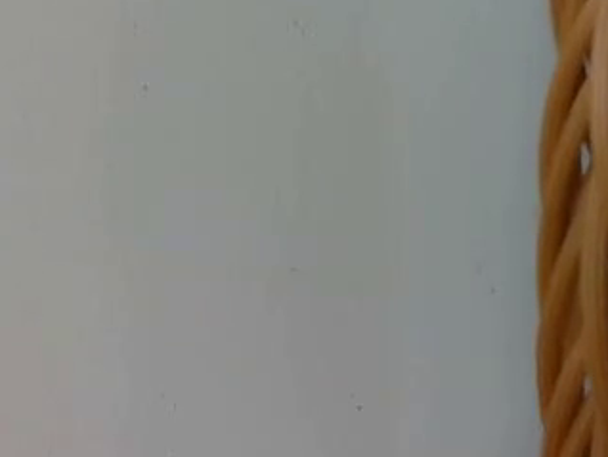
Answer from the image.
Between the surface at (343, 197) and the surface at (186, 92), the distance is 4.3 cm.
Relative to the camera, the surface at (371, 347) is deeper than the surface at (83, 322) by 3.6 cm.
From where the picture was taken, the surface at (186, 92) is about 23.2 cm away.
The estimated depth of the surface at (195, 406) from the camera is 23.9 cm.
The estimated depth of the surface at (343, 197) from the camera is 25.3 cm.
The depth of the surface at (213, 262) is 23.8 cm.
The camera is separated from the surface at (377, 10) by 25.5 cm.
